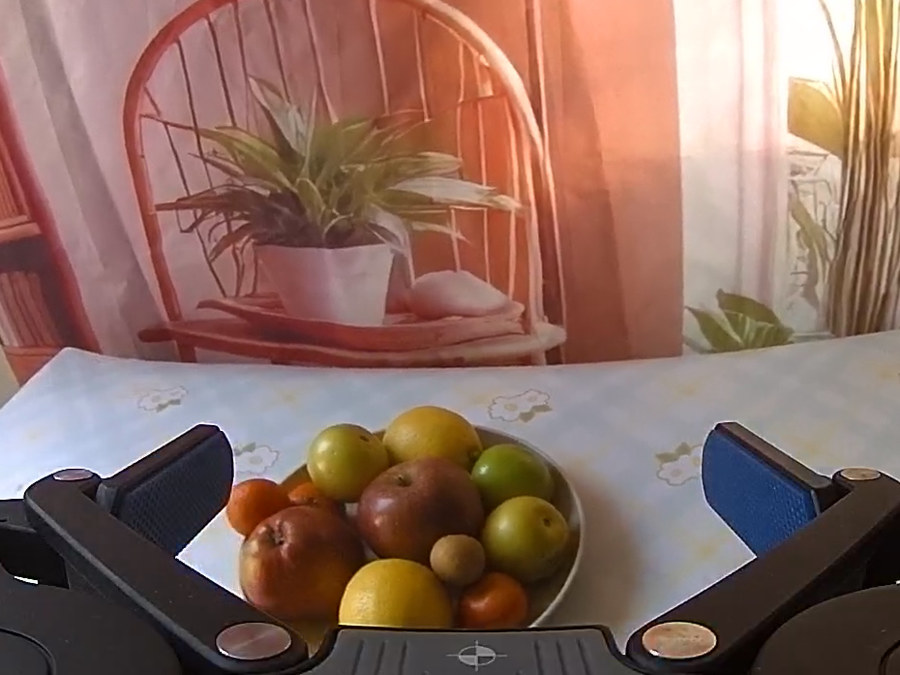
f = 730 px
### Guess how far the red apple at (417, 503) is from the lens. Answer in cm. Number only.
35.3

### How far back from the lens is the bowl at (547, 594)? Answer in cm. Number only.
33.6

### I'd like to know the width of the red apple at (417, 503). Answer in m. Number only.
0.064

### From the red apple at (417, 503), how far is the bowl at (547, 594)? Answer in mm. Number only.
81

